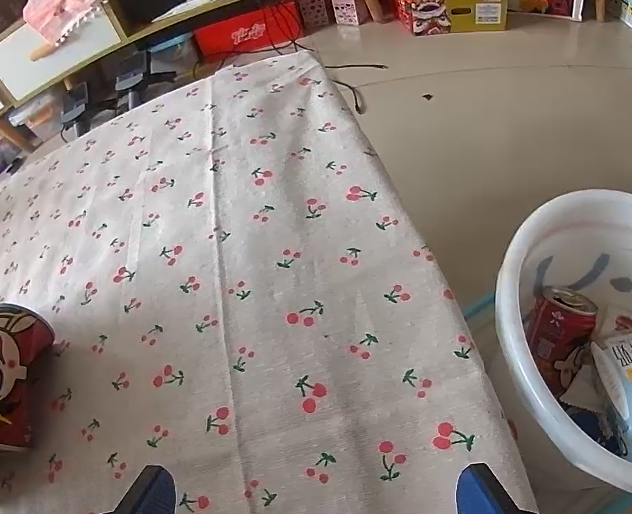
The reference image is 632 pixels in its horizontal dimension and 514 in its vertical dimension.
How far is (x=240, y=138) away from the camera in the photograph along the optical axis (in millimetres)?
310

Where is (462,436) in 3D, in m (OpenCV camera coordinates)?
(0.065, 0.075, 0.167)

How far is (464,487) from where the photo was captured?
0.097 metres

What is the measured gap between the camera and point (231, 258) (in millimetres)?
244

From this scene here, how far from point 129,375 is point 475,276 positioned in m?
0.482

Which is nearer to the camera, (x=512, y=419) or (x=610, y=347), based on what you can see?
(x=512, y=419)

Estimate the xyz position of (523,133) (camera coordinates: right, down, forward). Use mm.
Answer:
(384, -253, 729)

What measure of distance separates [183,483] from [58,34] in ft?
3.783

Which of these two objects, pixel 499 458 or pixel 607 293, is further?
pixel 607 293

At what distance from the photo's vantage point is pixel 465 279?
1.867ft

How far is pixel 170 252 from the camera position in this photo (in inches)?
10.22

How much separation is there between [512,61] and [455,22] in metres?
0.197

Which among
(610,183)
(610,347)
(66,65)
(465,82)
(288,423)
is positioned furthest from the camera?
(66,65)

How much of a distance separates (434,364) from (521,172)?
601mm

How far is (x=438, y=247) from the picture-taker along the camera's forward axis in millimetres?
608

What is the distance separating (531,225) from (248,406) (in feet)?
0.614

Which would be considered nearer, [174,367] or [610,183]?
[174,367]

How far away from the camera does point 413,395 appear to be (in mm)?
183

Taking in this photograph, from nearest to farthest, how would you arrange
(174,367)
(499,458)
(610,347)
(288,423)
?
(499,458)
(288,423)
(174,367)
(610,347)

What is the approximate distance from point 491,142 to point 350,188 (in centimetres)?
57.3

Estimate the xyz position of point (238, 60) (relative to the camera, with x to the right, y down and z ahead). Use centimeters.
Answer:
(-20.5, -54.6, 107.7)

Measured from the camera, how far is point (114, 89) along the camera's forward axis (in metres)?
1.012

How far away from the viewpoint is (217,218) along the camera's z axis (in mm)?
266
